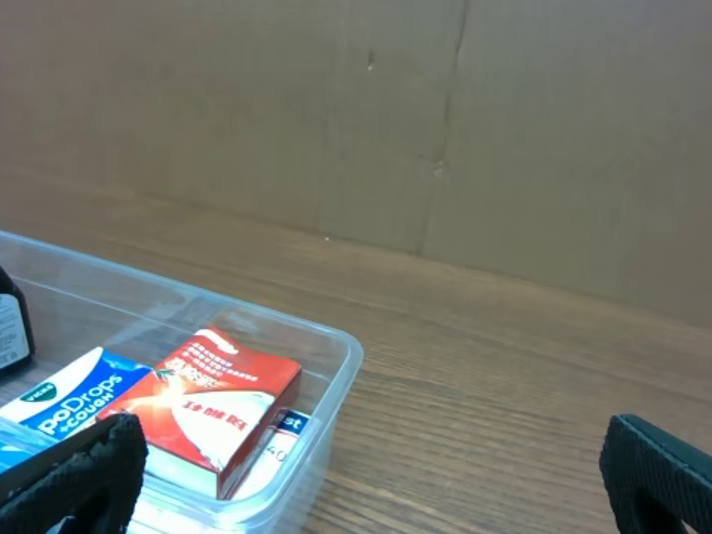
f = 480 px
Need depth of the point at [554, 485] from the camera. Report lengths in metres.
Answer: I'd estimate 0.323 m.
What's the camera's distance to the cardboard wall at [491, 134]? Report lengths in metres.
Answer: Close to 0.559 m.
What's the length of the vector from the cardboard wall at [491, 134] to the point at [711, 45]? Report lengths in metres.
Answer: 0.224 m
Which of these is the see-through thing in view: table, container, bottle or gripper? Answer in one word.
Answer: Container
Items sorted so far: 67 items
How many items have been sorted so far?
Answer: So far, 67 items have been sorted.
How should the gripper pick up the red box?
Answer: Grip its sides gently, without crushing it.
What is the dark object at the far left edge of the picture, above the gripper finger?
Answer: It is a black bottle with a pale label.
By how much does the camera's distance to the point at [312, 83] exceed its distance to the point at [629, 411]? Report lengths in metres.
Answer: Roughly 0.198 m.
